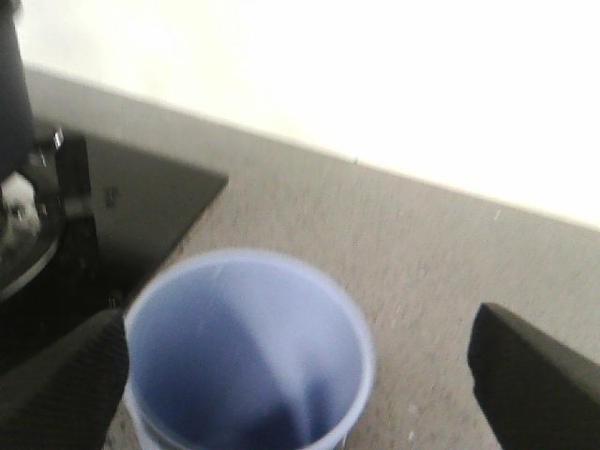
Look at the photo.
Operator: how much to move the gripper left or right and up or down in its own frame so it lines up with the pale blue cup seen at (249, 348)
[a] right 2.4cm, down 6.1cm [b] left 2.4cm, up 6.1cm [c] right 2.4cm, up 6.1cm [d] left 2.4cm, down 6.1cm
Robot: d
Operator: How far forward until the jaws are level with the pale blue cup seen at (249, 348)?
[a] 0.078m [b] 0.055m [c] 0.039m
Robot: a
